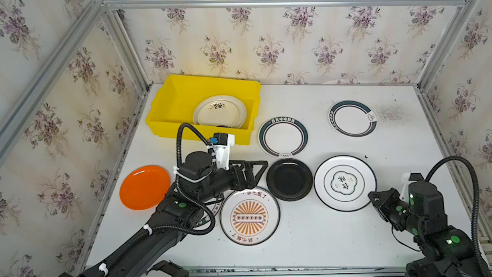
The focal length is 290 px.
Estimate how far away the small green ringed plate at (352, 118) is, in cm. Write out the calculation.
Edges: (328, 118), (377, 118)
Physical size ≈ 18.9 cm
Apparent size = 377 − 328 = 49 px
Depth = focal length × physical size / apparent size = 290 × 18.9 / 49 = 111.9 cm
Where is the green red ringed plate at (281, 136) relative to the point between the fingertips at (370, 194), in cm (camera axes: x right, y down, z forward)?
-24.5, -14.4, 24.4
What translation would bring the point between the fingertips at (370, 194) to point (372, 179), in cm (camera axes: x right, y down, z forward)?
1.3, -3.7, 2.3
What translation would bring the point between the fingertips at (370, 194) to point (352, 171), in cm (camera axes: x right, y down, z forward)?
-3.2, -5.1, 6.2
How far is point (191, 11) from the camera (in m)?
1.072
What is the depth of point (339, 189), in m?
0.855
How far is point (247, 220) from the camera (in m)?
0.867
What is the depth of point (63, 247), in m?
0.788
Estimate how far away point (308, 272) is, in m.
0.801
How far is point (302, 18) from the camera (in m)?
1.093
